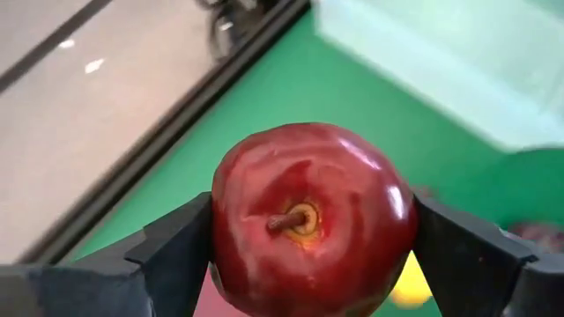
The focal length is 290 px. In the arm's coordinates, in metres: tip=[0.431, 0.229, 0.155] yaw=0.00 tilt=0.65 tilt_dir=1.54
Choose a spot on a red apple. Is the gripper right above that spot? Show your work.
Red apple: pixel (314, 219)
Going straight down, the gripper lands at: (310, 211)
Error right in the image ≈ -0.002 m
Error up in the image ≈ -0.007 m
Image right, in the arm's axes = (cos(yaw), sin(yaw)) = (cos(0.00), sin(0.00)) = (1.000, 0.000)
Image up, in the arm's axes = (-sin(yaw), cos(yaw)) = (0.000, 1.000)
Move = error right * image right + error up * image up = -0.002 * (1.000, 0.000) + (-0.007) * (0.000, 1.000) = (-0.002, -0.007) m
New position = tip + move = (0.431, 0.229) + (-0.002, -0.007) = (0.429, 0.222) m
Distance to move = sqrt((-0.002)^2 + (-0.007)^2) = 0.007 m
Lined up (within 0.02 m)? 0.007 < 0.02, so yes
